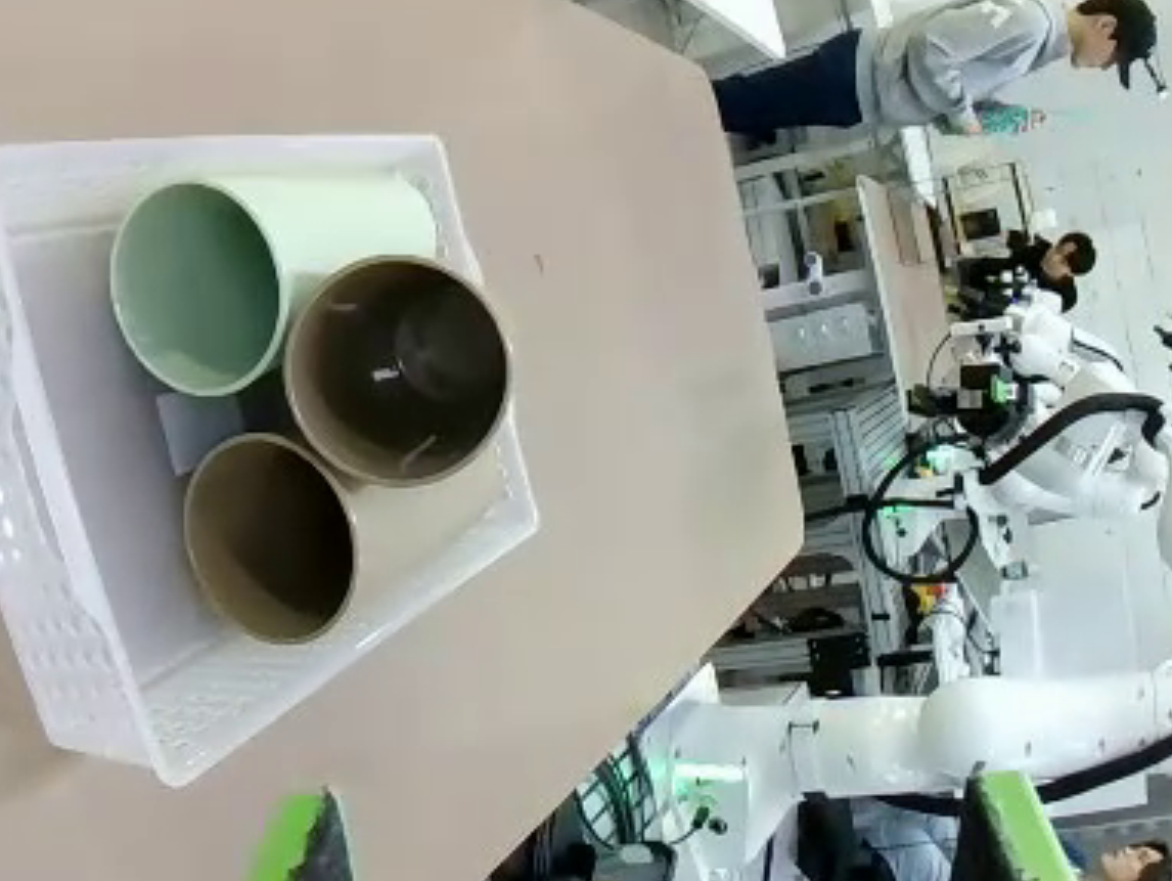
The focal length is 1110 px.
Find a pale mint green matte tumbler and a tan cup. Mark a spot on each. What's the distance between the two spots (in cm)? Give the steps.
Pale mint green matte tumbler: pixel (219, 253), depth ≈ 44.0 cm
Tan cup: pixel (397, 357), depth ≈ 46.3 cm
Offset in the image plane ≈ 8.5 cm
Depth offset = 46.3 - 44.0 = 2.3 cm
Total distance = √(offset in the image plane² + depth offset²) = √(8.5² + 2.3²) = 8.8 cm
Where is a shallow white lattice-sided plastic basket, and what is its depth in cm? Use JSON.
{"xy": [35, 397], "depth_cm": 31.5}
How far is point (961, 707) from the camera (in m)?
1.133
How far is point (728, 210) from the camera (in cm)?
124.9
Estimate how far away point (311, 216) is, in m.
0.428
